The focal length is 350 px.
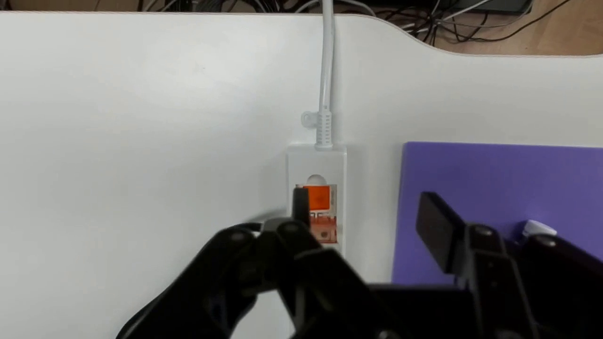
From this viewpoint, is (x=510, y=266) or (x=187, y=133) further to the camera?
(x=187, y=133)

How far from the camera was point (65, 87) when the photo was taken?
30.3cm

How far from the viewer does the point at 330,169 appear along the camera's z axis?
0.266 meters

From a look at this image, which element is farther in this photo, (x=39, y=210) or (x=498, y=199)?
(x=39, y=210)

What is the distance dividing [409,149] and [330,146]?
0.237 feet

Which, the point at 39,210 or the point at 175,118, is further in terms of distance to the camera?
the point at 39,210

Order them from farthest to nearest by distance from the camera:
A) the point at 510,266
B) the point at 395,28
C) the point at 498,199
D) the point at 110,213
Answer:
1. the point at 110,213
2. the point at 498,199
3. the point at 395,28
4. the point at 510,266

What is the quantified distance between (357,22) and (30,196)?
339mm

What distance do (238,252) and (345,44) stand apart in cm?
22.4

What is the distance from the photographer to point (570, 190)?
29.7 cm

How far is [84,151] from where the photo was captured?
315 mm

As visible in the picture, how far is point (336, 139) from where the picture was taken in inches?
11.79

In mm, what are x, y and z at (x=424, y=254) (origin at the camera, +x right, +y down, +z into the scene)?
(111, 77, 318)

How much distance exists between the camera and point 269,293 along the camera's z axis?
0.334 meters

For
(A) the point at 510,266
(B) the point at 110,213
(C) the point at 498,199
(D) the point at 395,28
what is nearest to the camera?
(A) the point at 510,266

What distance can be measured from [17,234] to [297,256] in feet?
1.206

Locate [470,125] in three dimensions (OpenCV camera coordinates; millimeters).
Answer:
(140, -38, 291)

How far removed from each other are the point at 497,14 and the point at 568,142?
83.3 cm

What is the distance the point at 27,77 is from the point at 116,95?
0.080m

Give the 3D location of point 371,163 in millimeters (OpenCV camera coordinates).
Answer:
(60, -7, 303)

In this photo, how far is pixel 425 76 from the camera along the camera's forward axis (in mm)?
285

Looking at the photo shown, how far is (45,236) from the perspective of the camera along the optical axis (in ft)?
1.107

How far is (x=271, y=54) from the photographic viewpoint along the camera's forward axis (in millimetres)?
287
